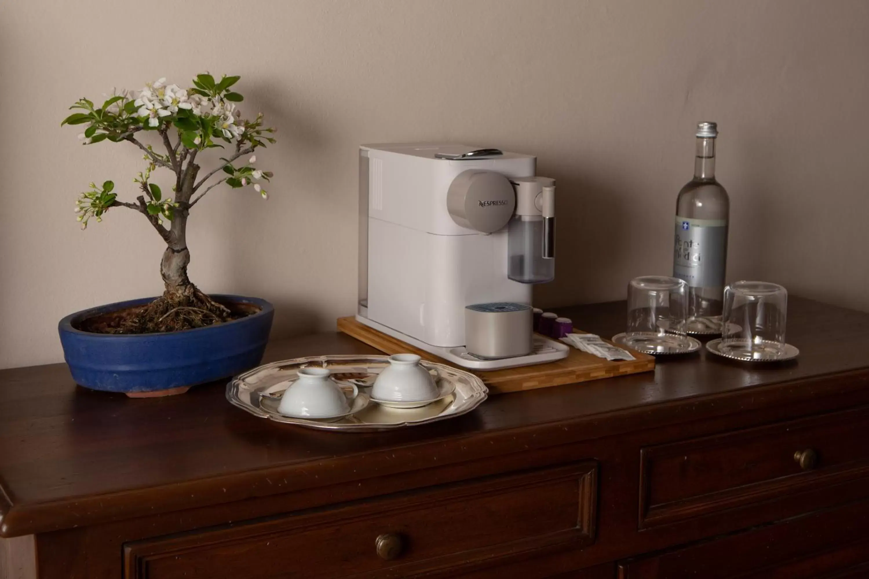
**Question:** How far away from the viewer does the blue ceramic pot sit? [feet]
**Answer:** 5.8 ft

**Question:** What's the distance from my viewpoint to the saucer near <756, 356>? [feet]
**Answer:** 6.5 ft

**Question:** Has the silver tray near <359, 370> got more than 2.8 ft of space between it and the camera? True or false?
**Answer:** true

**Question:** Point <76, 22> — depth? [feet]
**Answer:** 6.2 ft

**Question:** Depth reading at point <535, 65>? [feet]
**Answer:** 7.4 ft

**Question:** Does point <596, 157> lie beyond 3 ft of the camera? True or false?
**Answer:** true

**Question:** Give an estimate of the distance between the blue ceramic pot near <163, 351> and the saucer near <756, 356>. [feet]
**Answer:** 2.6 ft

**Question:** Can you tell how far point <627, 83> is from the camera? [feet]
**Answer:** 7.7 ft

